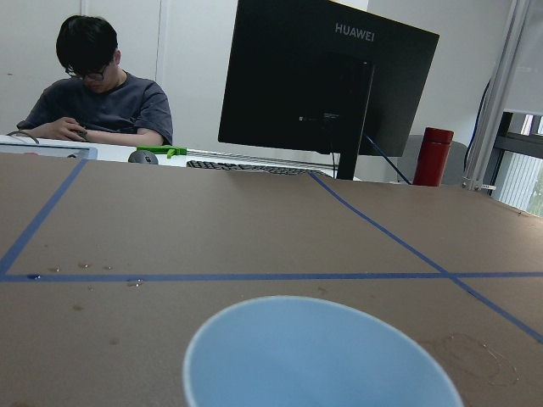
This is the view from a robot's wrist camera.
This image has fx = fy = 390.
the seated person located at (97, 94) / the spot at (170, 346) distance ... 147.7cm
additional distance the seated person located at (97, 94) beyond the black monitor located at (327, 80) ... 63.1cm
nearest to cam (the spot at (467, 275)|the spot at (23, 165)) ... the spot at (467, 275)
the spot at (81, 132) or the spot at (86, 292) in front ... the spot at (86, 292)
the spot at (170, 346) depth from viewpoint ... 24.1cm
